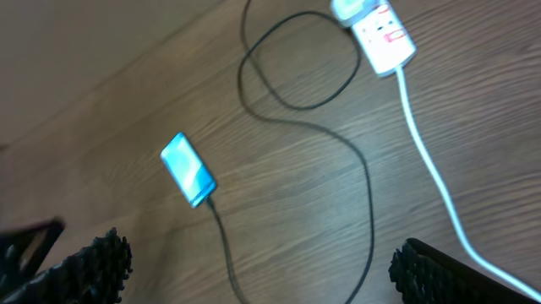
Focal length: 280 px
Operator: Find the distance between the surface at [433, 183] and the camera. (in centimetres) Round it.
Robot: 41 cm
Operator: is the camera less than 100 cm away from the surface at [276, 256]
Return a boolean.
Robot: True
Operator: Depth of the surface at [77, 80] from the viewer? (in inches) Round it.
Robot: 29 in
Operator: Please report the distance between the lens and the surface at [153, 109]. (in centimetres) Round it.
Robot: 67 cm
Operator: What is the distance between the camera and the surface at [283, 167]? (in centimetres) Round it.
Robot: 51 cm
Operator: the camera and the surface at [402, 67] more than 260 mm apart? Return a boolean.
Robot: True
